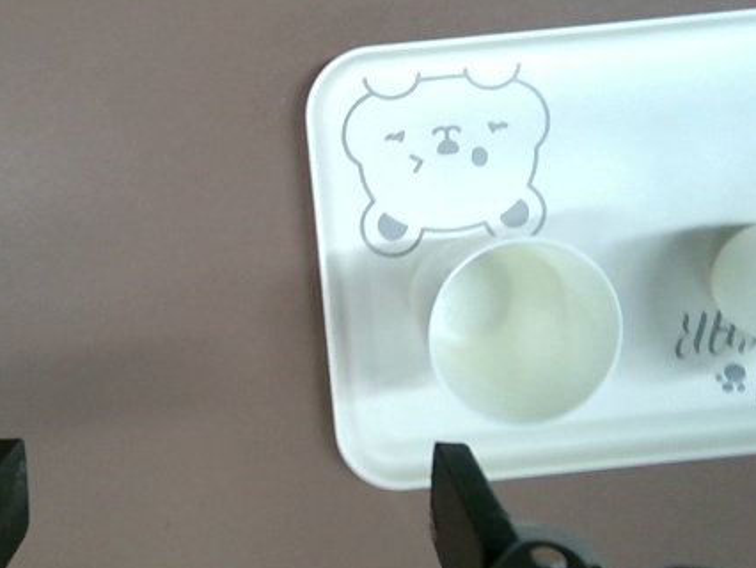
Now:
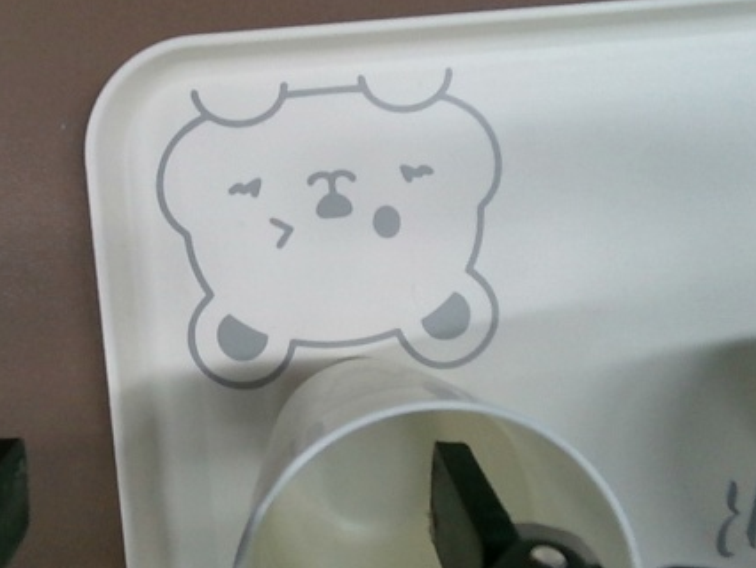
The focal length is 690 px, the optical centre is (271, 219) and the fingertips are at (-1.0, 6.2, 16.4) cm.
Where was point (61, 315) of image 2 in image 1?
[284, 215]
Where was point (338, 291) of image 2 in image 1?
[449, 199]
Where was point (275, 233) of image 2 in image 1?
[412, 164]
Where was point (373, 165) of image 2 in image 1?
[472, 122]
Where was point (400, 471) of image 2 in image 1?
[489, 305]
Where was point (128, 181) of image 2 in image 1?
[326, 134]
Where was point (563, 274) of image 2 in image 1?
[585, 187]
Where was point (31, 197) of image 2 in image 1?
[265, 142]
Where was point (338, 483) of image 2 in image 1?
[452, 314]
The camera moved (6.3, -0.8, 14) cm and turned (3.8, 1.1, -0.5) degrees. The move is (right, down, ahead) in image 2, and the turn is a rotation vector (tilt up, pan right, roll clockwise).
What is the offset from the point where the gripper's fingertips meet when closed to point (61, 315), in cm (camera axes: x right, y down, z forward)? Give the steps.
Match in image 1: (284, 215)
Lens distortion: small
Corrected for the turn = (284, 215) rotated by (-3.8, -1.1, 0.5) degrees = (271, 261)
Disparity in x = 271 - 61 = 210 px
Pixels from centre = 271 - 271 = 0 px
Depth = (focal length · move right - pixels from centre · move ahead) / disparity = (690 · 6.3 - 0 · 14) / 210 = (4347 - 0) / 210 = 4347 / 210 = 20.7 cm
Right of the camera = (x - centre x) · depth / focal length = (61 - 271) · 20.7 / 690 = -6.3 cm
Down from the camera = (y - centre y) · depth / focal length = (315 - 219) · 20.7 / 690 = 2.9 cm
From the fingertips = (right, down, depth) - fingertips = (-6.3, 2.9, 20.7) - (-1.0, 6.2, 16.4) = (-5.3, -3.3, 4.3) cm
Between the fingers? no
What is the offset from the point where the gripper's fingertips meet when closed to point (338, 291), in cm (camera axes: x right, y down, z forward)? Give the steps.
Match in image 1: (449, 199)
Lens distortion: small
Corrected for the turn = (449, 199) rotated by (-3.8, -1.1, 0.5) degrees = (435, 246)
Disparity in x = 435 - 338 = 97 px
Pixels from centre = 435 - 271 = 164 px
Depth = (focal length · move right - pixels from centre · move ahead) / disparity = (690 · 6.3 - 164 · 14) / 97 = (4347 - 2296) / 97 = 2051 / 97 = 21.1 cm
Right of the camera = (x - centre x) · depth / focal length = (338 - 271) · 21.1 / 690 = 2.0 cm
Down from the camera = (y - centre y) · depth / focal length = (291 - 219) · 21.1 / 690 = 2.2 cm
From the fingertips = (right, down, depth) - fingertips = (2.0, 2.2, 21.1) - (-1.0, 6.2, 16.4) = (3.0, -4.0, 4.7) cm
Between the fingers? no
